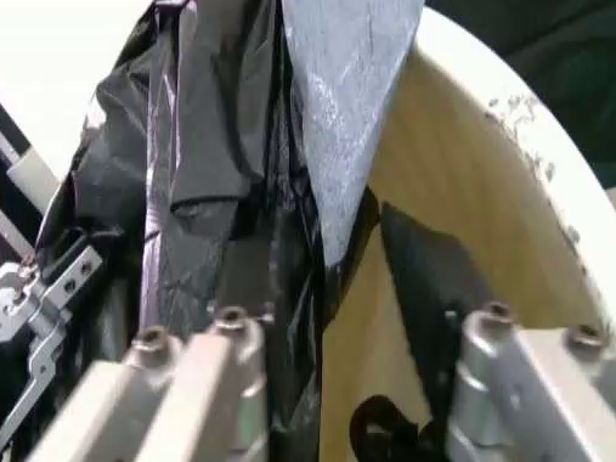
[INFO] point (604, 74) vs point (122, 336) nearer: Point (122, 336)
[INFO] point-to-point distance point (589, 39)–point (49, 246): 38.0 centimeters
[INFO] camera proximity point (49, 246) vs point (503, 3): Point (49, 246)
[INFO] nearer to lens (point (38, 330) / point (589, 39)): Point (38, 330)
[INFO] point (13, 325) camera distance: 17.4 centimeters
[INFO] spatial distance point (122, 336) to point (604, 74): 37.1 centimeters
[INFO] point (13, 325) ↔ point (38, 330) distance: 1.0 centimeters
